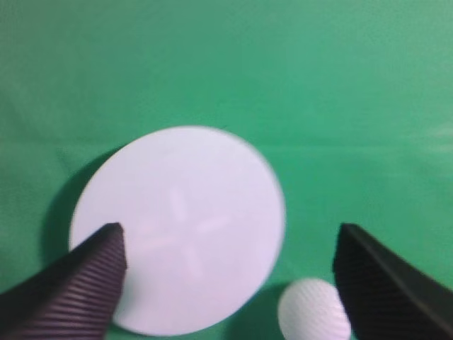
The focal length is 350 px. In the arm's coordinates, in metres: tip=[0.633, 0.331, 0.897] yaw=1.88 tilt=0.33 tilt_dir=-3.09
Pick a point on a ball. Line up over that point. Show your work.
Ball: pixel (308, 316)
Spot straight below the gripper: (218, 204)
Error right in the image ≈ 0.052 m
Error up in the image ≈ -0.064 m
Image right, in the arm's axes = (cos(yaw), sin(yaw)) = (cos(1.88), sin(1.88)) = (-0.304, 0.953)
Image up, in the arm's axes = (-sin(yaw), cos(yaw)) = (-0.953, -0.304)
Move = error right × image right + error up × image up = 0.052 × (-0.304, 0.953) + (-0.064) × (-0.953, -0.304) = (0.045, 0.069) m
New position = tip + move = (0.633, 0.331) + (0.045, 0.069) = (0.678, 0.400) m
Distance to move = √(0.045² + 0.069²) = 0.082 m
Lined up already (within 0.02 m)? 0.082 ≥ 0.02, so no
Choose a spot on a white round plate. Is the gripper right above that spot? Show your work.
White round plate: pixel (194, 196)
Spot straight below the gripper: (218, 204)
Error right in the image ≈ -0.014 m
Error up in the image ≈ 0.005 m
Image right, in the arm's axes = (cos(yaw), sin(yaw)) = (cos(1.88), sin(1.88)) = (-0.304, 0.953)
Image up, in the arm's axes = (-sin(yaw), cos(yaw)) = (-0.953, -0.304)
Move = error right × image right + error up × image up = -0.014 × (-0.304, 0.953) + 0.005 × (-0.953, -0.304) = (-0.001, -0.015) m
New position = tip + move = (0.633, 0.331) + (-0.001, -0.015) = (0.632, 0.316) m
Distance to move = √((-0.001)² + (-0.015)²) = 0.015 m
Lined up (within 0.02 m)? 0.015 < 0.02, so yes
